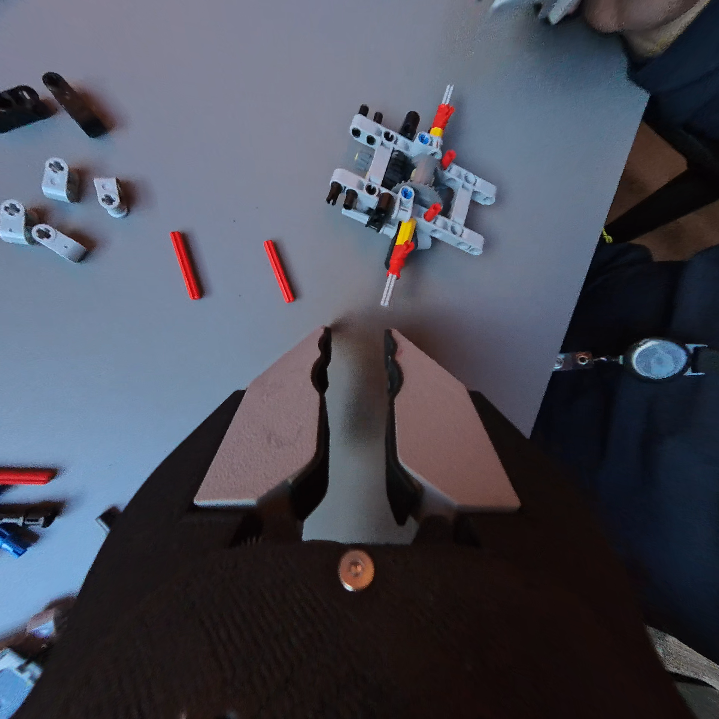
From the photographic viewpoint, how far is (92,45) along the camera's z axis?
0.436 feet

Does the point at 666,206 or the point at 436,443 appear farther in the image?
the point at 666,206

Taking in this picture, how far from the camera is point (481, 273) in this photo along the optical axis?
18.5 cm

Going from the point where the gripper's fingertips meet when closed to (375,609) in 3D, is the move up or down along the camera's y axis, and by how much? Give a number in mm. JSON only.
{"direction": "down", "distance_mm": 53}

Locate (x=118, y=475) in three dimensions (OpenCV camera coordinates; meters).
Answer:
(-0.102, 0.049, 0.128)

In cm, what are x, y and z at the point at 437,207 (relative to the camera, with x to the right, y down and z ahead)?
(3.8, -7.4, 14.7)

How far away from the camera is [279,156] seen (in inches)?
6.06

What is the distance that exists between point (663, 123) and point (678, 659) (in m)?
1.632

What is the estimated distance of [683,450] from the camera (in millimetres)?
189

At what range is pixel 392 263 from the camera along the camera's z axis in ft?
0.490

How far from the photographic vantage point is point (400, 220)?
6.25 inches

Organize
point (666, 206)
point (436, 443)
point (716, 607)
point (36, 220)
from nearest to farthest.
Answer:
point (436, 443), point (36, 220), point (716, 607), point (666, 206)

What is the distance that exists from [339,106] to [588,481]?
12.29 inches

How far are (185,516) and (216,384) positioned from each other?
8.8cm

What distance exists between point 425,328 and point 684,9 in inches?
9.37

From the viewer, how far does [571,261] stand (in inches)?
8.08

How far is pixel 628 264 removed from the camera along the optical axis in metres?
0.290

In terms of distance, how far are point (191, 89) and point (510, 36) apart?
0.206 meters

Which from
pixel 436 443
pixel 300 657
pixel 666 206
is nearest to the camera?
pixel 300 657

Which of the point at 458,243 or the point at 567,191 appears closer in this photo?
the point at 458,243

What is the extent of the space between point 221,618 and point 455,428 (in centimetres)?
6.2

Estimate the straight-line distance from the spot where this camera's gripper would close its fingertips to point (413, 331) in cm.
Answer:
3.6

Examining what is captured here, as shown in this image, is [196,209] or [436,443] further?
[196,209]

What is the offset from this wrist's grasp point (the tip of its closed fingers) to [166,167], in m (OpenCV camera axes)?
(-0.089, -0.074, -0.013)

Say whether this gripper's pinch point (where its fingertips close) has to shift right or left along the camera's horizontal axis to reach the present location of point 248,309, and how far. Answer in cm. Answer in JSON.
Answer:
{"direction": "left", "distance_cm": 5.3}

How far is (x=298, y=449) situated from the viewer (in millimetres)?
75

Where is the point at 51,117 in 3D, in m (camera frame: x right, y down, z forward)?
(-0.130, -0.102, 0.127)
